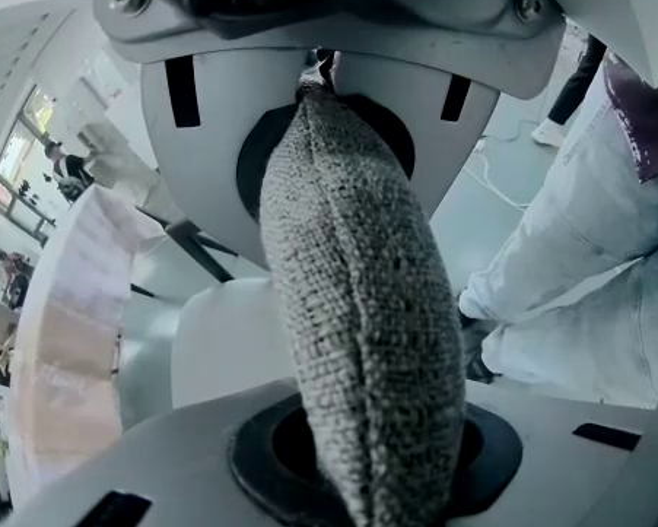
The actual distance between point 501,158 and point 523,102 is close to 83 cm.
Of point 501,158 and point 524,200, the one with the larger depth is point 501,158.
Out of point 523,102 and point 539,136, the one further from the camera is point 523,102.
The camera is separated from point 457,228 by 86 cm.
